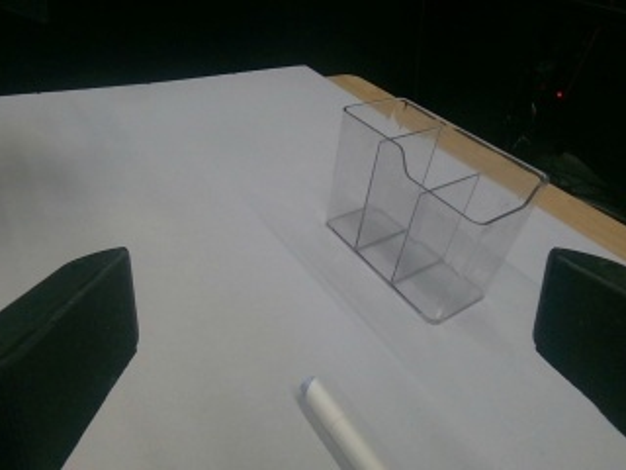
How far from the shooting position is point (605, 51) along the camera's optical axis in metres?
1.794

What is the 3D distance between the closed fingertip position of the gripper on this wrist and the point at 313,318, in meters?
0.172

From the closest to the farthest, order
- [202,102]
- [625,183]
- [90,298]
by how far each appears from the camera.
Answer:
[90,298]
[202,102]
[625,183]

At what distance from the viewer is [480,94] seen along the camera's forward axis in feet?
5.329

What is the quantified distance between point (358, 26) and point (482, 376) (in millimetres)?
1216

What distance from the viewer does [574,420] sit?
0.248 meters

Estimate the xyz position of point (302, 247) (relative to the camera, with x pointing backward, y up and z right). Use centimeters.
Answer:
(-33.3, -1.0, -0.9)

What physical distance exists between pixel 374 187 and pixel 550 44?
1.953 m

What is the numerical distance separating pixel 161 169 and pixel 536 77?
1.893 metres

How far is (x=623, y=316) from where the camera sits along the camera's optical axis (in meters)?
0.073

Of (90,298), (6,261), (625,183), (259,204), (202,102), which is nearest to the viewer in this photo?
(90,298)

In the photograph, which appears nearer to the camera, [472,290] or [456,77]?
[472,290]

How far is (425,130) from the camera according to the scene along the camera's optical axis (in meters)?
0.308

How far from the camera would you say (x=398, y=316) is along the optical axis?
0.291 m

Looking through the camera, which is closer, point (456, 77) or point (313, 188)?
point (313, 188)

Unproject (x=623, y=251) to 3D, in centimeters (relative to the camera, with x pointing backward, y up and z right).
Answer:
(-41.5, -1.6, 29.1)

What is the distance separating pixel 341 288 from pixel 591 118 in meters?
2.037

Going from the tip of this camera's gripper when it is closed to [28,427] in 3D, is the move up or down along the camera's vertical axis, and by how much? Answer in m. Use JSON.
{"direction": "down", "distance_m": 0.018}

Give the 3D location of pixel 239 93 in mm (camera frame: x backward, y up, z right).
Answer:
(-564, 190, -99)

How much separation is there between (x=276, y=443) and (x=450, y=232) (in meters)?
0.150

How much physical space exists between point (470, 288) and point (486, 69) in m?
1.528

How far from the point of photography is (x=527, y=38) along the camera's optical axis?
59.18 inches

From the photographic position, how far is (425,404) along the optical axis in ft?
0.792

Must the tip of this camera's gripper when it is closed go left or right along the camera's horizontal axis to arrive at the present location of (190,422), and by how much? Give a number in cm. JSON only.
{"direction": "left", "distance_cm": 6.5}

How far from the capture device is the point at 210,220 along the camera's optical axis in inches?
13.47

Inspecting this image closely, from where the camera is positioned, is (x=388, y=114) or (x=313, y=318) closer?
(x=313, y=318)

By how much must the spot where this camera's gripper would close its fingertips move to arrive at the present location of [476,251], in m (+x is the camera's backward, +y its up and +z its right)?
(-0.138, -0.001, 0.092)
